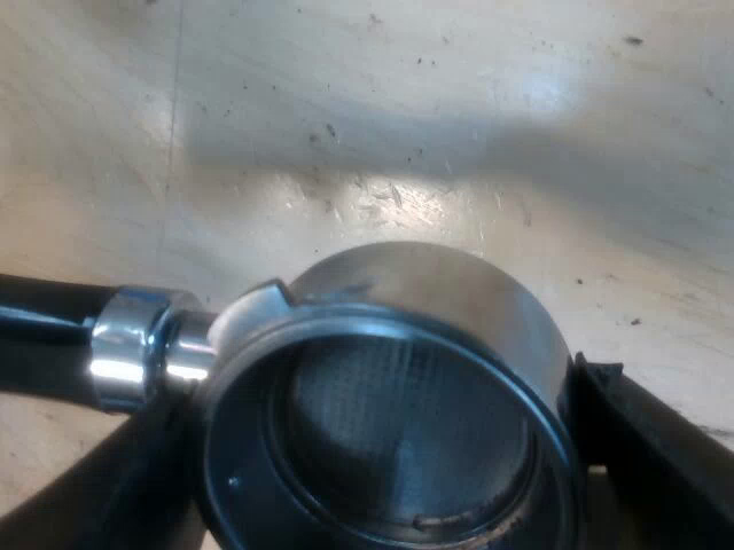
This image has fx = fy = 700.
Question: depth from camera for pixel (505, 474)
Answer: ~123 millimeters

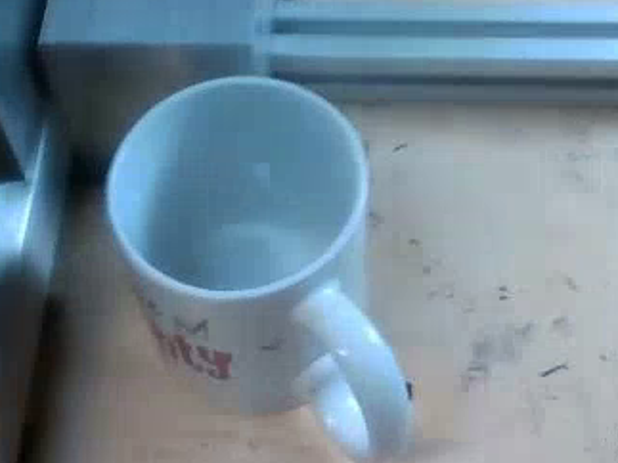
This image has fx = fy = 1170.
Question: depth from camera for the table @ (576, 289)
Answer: ~435 millimeters

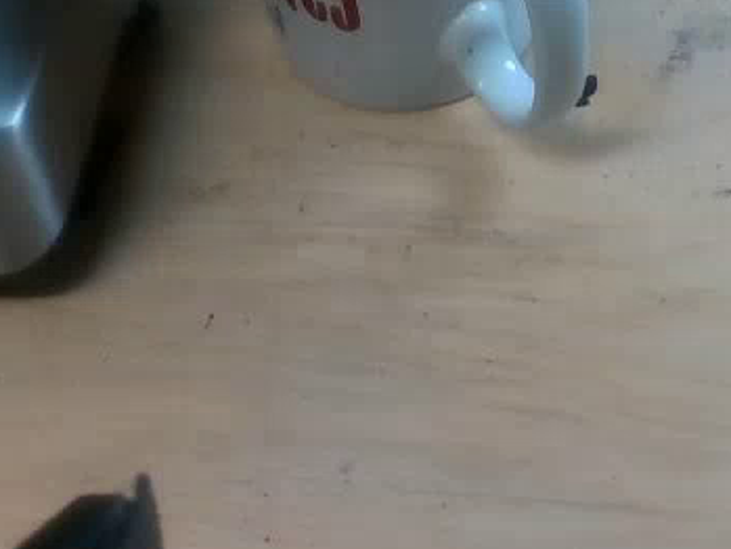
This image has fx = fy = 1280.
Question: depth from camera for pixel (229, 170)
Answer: ~361 millimeters

